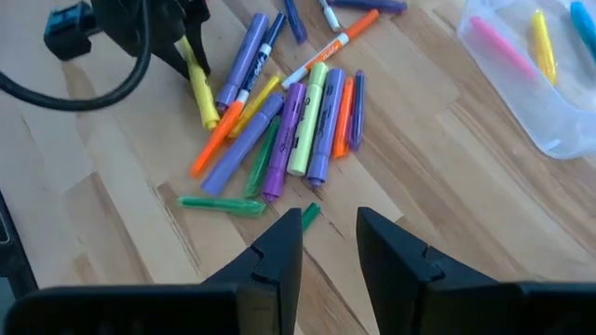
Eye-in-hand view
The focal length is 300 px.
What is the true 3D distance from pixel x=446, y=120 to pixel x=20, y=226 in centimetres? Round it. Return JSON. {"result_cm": 44}
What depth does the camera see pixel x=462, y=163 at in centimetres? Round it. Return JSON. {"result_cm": 28}
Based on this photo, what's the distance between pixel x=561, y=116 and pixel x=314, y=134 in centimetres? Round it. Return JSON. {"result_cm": 20}
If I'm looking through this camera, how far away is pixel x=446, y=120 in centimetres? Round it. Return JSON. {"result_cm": 30}
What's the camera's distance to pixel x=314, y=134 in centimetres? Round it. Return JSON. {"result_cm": 30}
